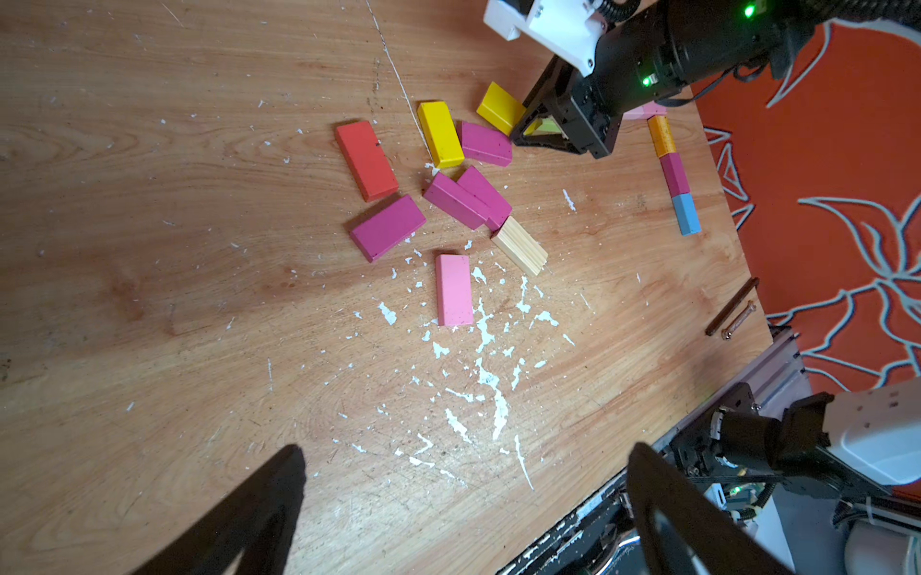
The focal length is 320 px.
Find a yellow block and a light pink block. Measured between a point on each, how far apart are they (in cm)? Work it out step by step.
Yellow block: at (436, 120), depth ≈ 31.0 cm
Light pink block: at (452, 266), depth ≈ 29.2 cm
Difference across the image ≈ 13.3 cm
Depth difference = 31.0 − 29.2 = 1.8 cm
Total distance = √(difference across the image² + depth difference²) = √(13.3² + 1.8²) = 13.4 cm
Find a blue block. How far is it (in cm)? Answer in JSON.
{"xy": [682, 202], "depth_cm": 47.3}
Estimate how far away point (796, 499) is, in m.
0.508
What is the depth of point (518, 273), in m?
0.339
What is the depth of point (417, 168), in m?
0.308
